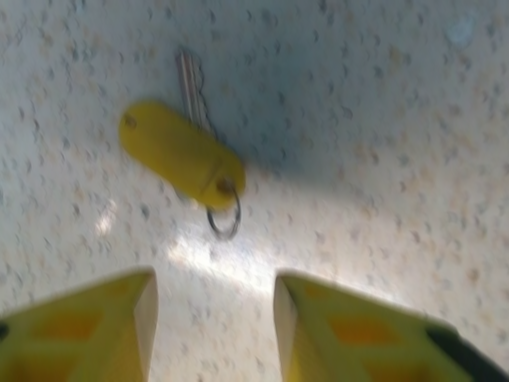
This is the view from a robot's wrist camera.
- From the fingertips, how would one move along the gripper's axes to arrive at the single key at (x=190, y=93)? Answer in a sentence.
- Travel 0.9 cm to the left, 3.6 cm up and 5.1 cm forward.
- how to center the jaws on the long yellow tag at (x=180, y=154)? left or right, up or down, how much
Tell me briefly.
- About 1.2 cm to the left and 1.8 cm up.
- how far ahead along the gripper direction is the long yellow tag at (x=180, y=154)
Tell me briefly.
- 4.2 cm or so.
